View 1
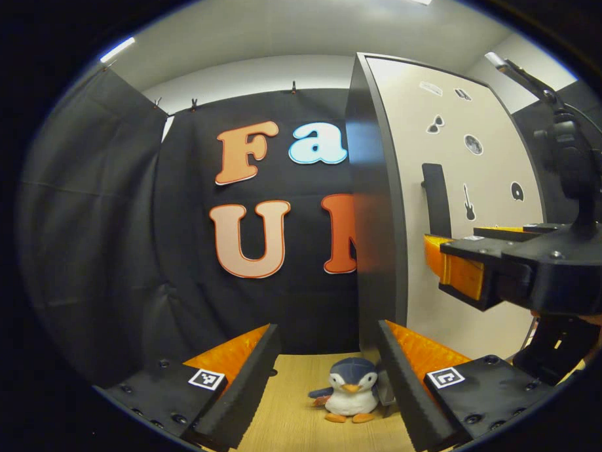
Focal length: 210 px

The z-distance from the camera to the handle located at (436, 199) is 21.3 cm.
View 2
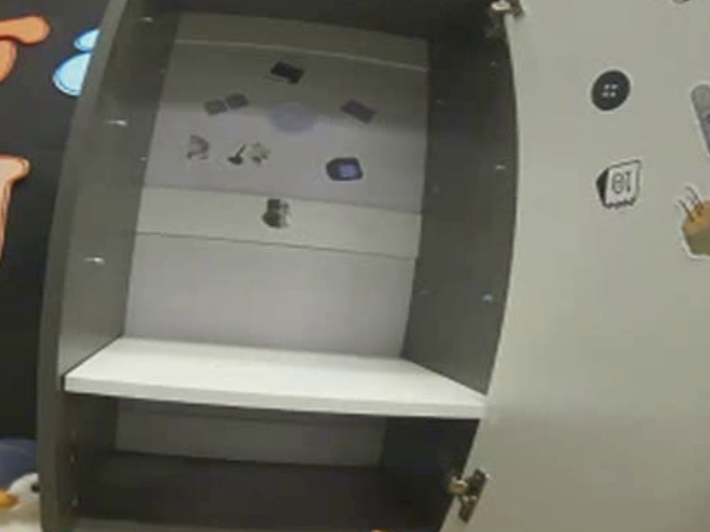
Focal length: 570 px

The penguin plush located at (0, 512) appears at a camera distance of 43.3 cm.
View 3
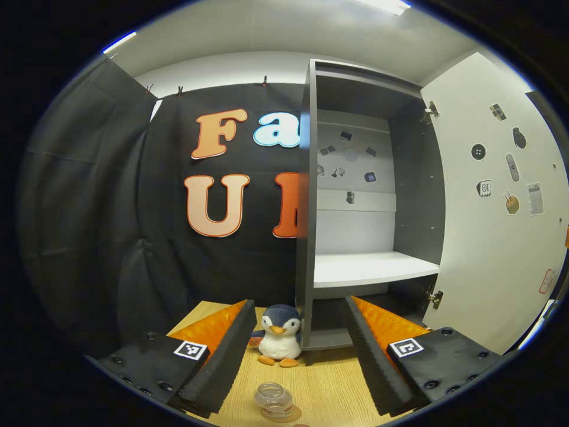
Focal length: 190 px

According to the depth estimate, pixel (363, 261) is 49.6 cm from the camera.
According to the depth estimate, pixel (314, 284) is 34.2 cm from the camera.
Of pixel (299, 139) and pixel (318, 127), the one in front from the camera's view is pixel (318, 127).
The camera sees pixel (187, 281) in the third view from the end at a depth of 74.5 cm.
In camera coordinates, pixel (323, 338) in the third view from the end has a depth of 68.4 cm.
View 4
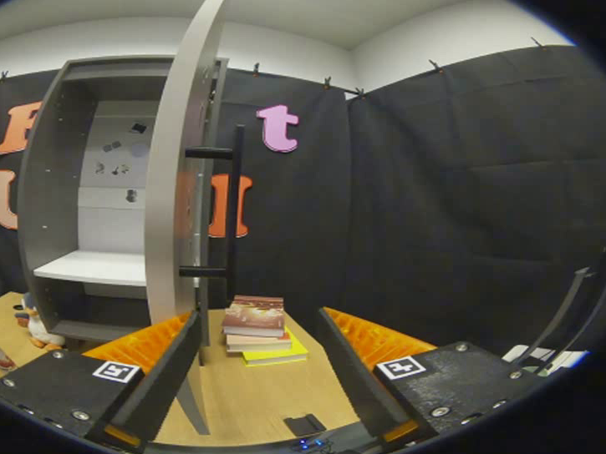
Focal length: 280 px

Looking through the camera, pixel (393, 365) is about 7.8 cm away.
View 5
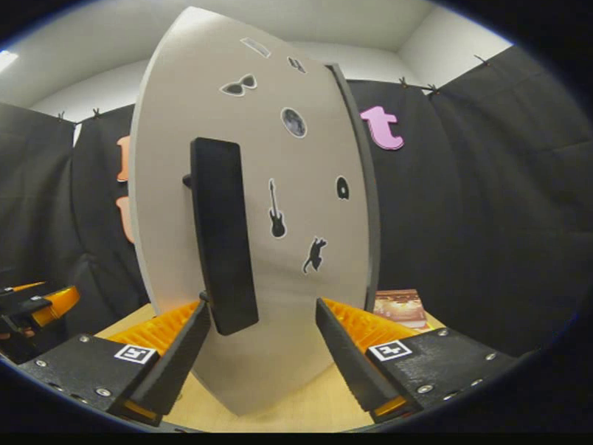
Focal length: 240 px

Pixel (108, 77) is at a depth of 91.4 cm.
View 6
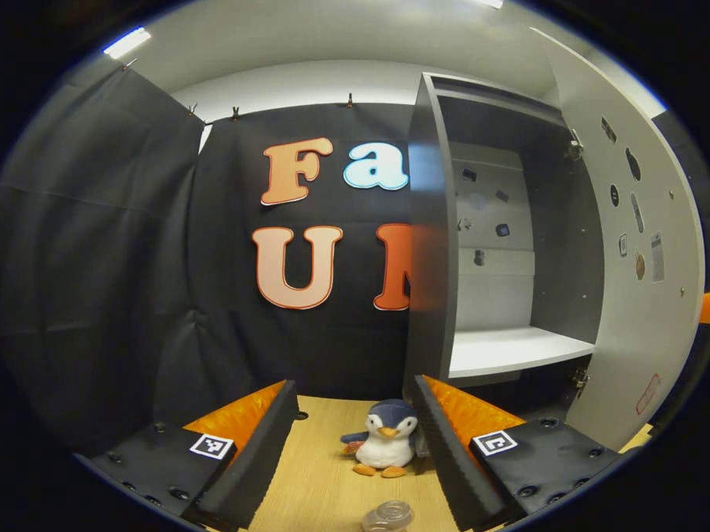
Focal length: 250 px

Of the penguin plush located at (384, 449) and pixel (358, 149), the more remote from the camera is pixel (358, 149).
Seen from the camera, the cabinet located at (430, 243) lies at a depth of 43.3 cm.
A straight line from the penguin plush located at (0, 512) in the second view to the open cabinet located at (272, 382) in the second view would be 33.8 cm long.
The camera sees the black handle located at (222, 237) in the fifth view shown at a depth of 13.8 cm.
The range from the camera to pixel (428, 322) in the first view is 23.0 cm.
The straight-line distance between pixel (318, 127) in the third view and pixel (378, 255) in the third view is 56.5 cm.
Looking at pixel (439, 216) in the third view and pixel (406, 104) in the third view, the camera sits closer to pixel (439, 216) in the third view.
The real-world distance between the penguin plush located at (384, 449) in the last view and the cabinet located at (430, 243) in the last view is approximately 46.5 cm.
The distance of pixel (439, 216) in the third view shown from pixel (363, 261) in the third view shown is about 26.5 cm.
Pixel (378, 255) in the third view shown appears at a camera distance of 55.4 cm.
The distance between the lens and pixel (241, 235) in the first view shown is 75.4 cm.
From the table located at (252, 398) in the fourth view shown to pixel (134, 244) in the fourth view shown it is 63.8 cm.
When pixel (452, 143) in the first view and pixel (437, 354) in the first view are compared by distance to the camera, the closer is pixel (437, 354) in the first view.
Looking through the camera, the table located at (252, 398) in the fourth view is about 43.7 cm away.
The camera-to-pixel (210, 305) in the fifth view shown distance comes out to 13.2 cm.
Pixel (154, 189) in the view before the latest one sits 11.6 cm from the camera.
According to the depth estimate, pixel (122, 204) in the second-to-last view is 93.4 cm from the camera.
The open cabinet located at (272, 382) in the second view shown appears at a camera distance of 53.5 cm.
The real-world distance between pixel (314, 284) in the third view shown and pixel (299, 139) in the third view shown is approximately 72.3 cm.
